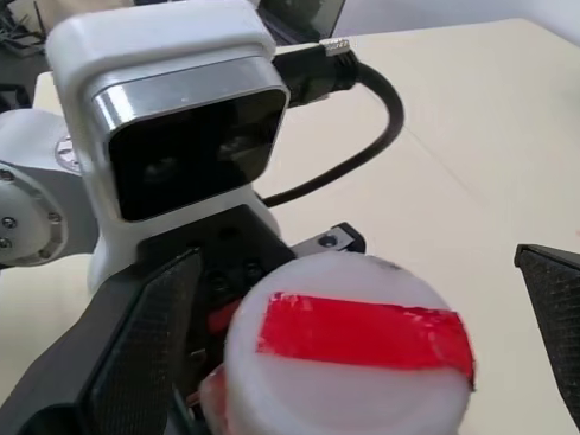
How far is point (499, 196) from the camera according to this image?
16.77 inches

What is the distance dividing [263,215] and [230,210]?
0.040 ft

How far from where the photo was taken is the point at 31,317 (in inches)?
12.61

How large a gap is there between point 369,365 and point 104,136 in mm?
68

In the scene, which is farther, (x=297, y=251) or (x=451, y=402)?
(x=297, y=251)

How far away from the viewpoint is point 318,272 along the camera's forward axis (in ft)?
0.306

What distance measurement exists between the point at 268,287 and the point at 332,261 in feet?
0.046

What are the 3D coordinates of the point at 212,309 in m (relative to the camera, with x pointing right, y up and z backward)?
(-0.021, -0.026, -0.130)

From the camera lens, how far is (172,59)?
10.4 centimetres

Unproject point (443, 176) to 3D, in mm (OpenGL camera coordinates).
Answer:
(151, 41, -451)

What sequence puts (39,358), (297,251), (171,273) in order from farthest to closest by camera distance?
1. (297,251)
2. (171,273)
3. (39,358)

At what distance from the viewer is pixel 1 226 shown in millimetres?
203

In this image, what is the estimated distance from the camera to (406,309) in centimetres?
8.6

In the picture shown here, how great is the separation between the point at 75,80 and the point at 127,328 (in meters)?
0.059

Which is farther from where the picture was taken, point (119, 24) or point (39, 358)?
point (119, 24)

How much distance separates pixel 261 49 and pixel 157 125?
3.2cm

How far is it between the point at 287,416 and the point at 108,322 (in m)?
0.032

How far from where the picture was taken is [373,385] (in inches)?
3.05

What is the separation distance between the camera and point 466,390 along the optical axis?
7.9 centimetres

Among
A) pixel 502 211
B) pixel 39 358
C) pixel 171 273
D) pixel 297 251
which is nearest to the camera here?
pixel 39 358

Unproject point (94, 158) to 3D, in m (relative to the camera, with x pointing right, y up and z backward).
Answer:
(-0.044, 0.013, -0.108)

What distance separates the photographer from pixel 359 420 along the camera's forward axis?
0.074 m

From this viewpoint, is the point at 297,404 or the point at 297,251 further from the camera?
the point at 297,251
